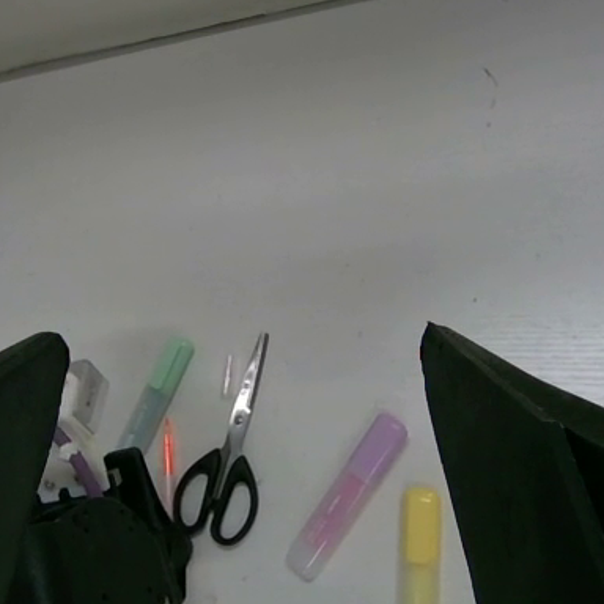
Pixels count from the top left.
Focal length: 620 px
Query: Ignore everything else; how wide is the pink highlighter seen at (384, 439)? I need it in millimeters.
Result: 24 mm
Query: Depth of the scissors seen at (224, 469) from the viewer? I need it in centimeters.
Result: 45.6 cm
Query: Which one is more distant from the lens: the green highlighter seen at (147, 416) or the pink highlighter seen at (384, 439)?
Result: The green highlighter
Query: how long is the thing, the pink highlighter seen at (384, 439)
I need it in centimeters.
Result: 12.1 cm
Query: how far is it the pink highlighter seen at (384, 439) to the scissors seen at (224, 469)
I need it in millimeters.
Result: 123 mm
